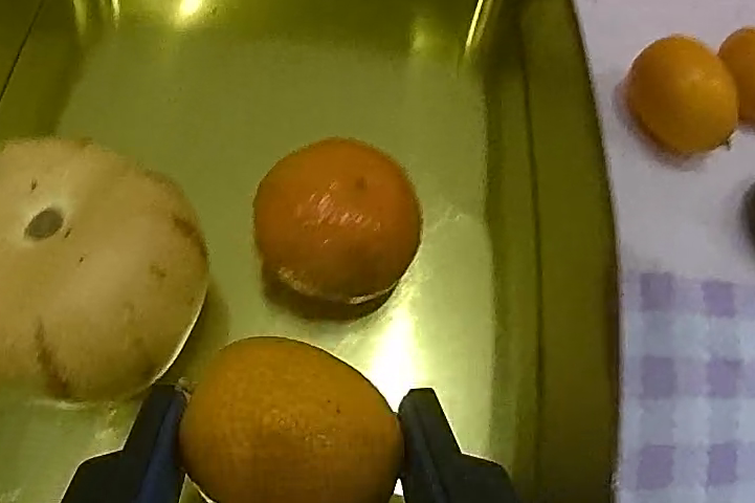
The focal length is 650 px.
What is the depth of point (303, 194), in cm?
14.7
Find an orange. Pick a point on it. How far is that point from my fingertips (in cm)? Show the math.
Where the fingertips would meet: pixel (286, 403), depth ≈ 13.1 cm
Orange: pixel (288, 441), depth ≈ 9.6 cm
Forward = object depth − fingertip depth = 9.6 − 13.1 = -3.5 cm
Right of the fingertips ≈ 0.0 cm
Down from the fingertips ≈ -0.3 cm
Straight-line distance = √(forward² + right² + down²) = √((-3.5)² + 0.0² + (-0.3)²) = 3.5 cm
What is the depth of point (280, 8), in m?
0.214
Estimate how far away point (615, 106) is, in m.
0.199
